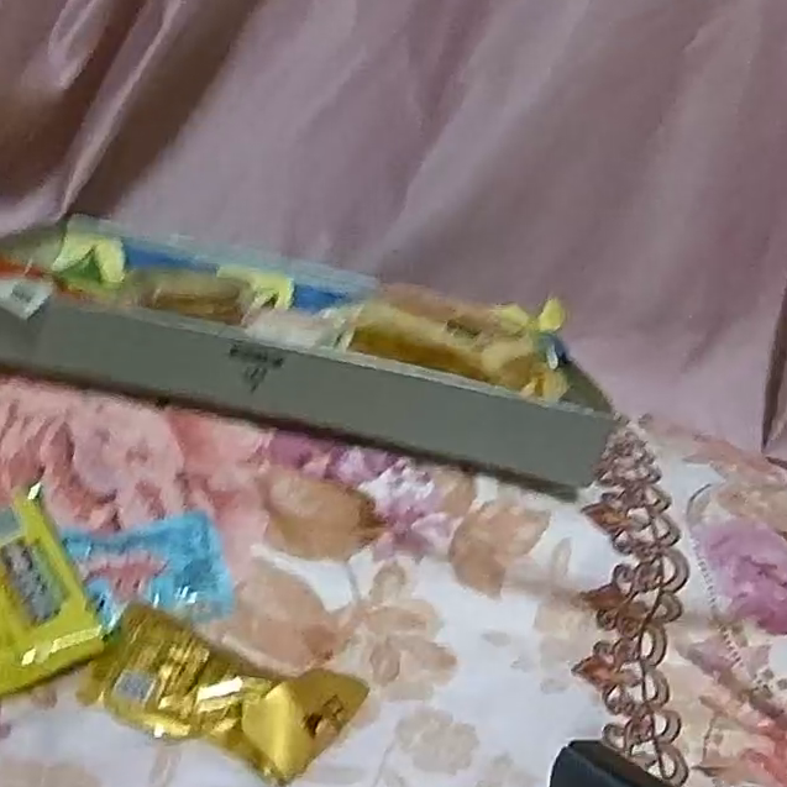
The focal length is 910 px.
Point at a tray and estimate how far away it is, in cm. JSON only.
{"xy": [251, 387], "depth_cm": 40.5}
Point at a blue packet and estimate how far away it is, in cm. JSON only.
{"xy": [152, 562], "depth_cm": 39.9}
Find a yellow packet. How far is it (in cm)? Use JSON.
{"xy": [16, 597], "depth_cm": 36.3}
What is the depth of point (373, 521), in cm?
41.3
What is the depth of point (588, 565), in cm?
39.7
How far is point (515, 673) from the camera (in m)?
0.393
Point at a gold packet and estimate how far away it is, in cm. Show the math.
Location: (220, 690)
Endpoints: (99, 655), (332, 736)
Apparent size = √((332 − 99)² + (736 − 655)²) = 247 px
Physical size ≈ 9.7 cm
Distance = focal length × physical size / apparent size = 910 × 9.7 / 247 = 35.7 cm
